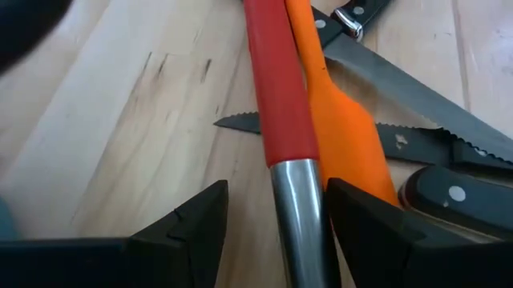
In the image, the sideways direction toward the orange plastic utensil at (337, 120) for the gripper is right.
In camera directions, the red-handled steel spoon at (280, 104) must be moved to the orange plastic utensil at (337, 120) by 2.6 cm right, 0.5 cm down and 1.1 cm forward.
